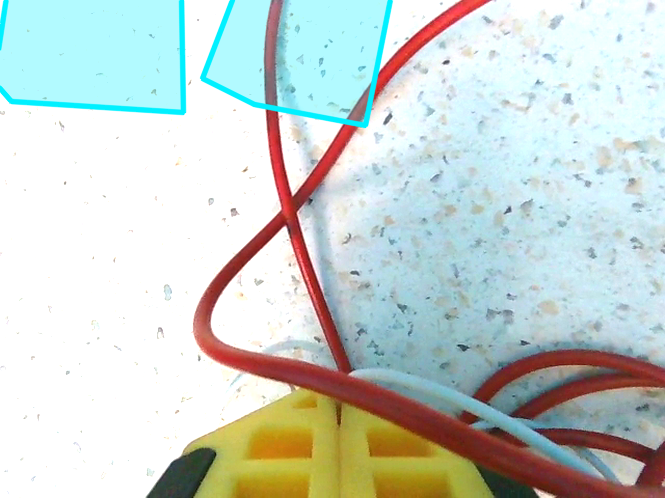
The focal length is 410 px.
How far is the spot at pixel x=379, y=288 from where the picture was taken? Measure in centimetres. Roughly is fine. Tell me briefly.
Maybe 10 centimeters.
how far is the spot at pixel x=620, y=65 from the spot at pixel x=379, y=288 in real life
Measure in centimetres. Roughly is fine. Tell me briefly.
Roughly 7 centimeters in a straight line.
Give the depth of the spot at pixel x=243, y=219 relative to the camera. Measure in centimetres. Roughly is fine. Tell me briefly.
11 centimeters from the camera.
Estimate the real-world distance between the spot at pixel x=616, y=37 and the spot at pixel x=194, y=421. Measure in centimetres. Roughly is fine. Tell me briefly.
Roughly 14 centimeters.
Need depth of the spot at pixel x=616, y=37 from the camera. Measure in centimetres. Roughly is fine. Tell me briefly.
Estimated at 9 centimeters.
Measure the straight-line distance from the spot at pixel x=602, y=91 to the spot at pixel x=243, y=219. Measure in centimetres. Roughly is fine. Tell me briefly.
Around 9 centimeters, point to point.
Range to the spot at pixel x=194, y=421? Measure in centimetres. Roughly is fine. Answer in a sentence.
It's 11 centimeters away.
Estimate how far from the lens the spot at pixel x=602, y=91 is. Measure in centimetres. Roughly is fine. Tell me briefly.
Maybe 9 centimeters.
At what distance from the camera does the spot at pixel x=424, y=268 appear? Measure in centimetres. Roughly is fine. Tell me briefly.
10 centimeters or so.
